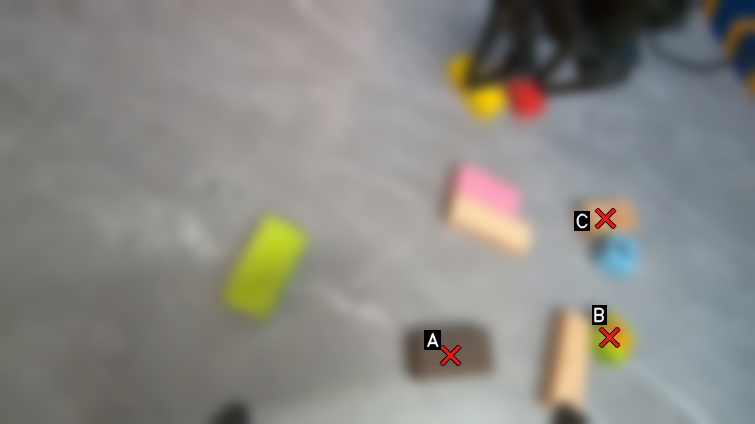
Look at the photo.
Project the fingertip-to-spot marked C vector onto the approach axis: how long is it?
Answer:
Approx. 220 mm
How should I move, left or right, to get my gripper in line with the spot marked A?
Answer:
Right
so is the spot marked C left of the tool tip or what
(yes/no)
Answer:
No
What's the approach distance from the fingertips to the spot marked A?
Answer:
Approx. 104 mm
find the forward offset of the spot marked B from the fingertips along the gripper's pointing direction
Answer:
Approx. 134 mm
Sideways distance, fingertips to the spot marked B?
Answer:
Right by 175 mm
